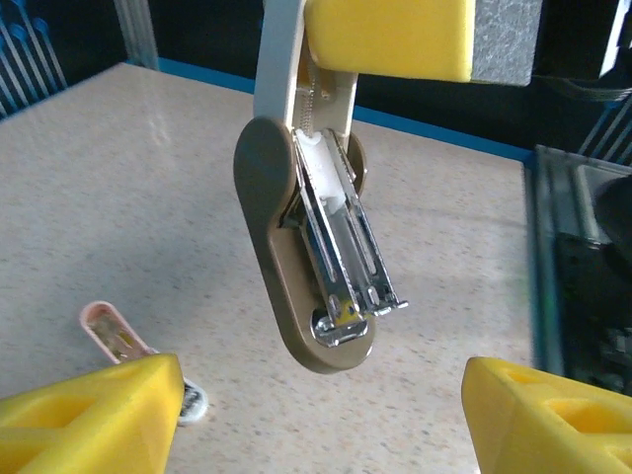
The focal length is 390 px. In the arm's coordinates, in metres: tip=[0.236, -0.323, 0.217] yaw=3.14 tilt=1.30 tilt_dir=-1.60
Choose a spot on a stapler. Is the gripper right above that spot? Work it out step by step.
Stapler: at (299, 170)
Where the gripper would land: (321, 377)
Gap right in the picture ≈ -0.008 m
Gap up in the picture ≈ 0.032 m
Picture right, in the arm's axes = (cos(yaw), sin(yaw)) = (cos(3.14), sin(3.14)) = (-1.000, 0.002)
Picture up, in the arm's axes = (-sin(yaw), cos(yaw)) = (-0.002, -1.000)
Move = gap right × picture right + gap up × picture up = -0.008 × (-1.000, 0.002) + 0.032 × (-0.002, -1.000) = (0.008, -0.032) m
Target = tip + move = (0.236, -0.323) + (0.008, -0.032) = (0.244, -0.355) m
Distance to move = √(0.008² + (-0.032)²) = 0.033 m
Lined up (within 0.02 m)? 0.033 ≥ 0.02, so no
